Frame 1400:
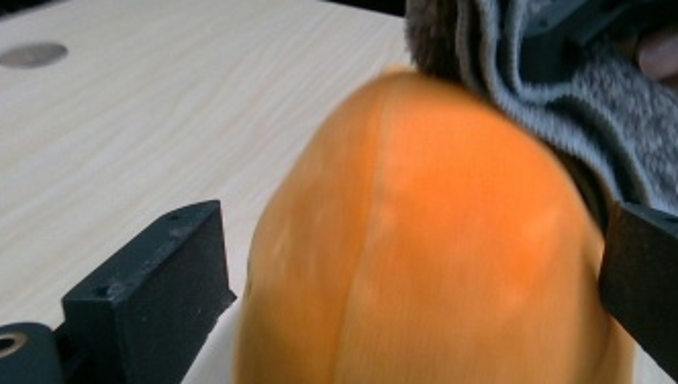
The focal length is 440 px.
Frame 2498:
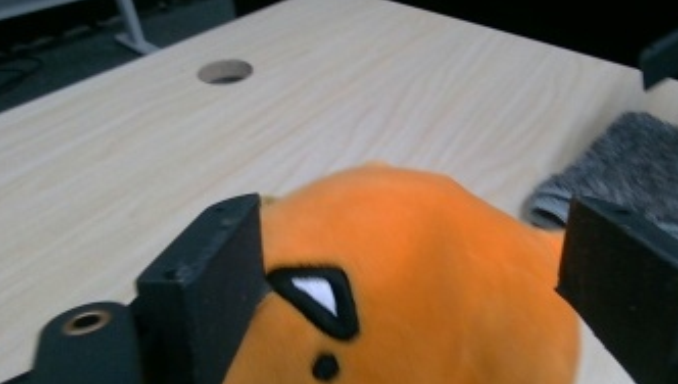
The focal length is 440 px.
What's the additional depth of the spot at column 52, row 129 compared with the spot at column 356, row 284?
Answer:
Approx. 24.2 cm.
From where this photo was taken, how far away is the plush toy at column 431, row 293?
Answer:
Approx. 11.1 cm.
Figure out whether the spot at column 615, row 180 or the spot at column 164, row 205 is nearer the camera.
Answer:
The spot at column 615, row 180.
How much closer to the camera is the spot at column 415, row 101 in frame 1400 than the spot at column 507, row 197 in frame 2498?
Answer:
16.8 cm.
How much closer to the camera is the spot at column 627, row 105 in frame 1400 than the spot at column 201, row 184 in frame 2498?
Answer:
16.7 cm.
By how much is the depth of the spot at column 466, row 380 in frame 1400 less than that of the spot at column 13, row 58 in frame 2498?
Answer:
176.9 cm.
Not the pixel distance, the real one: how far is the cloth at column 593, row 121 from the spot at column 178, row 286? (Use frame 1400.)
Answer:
Approx. 12.3 cm.
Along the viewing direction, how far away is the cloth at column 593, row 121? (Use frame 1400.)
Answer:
Approx. 13.0 cm.
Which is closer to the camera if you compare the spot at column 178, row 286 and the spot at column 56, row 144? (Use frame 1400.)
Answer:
The spot at column 178, row 286.
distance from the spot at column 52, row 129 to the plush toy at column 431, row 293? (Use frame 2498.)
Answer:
Approx. 34.9 cm.
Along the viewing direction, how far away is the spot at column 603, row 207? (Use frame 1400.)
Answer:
Approx. 13.3 cm.
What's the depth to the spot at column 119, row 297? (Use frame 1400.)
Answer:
Approx. 6.4 cm.
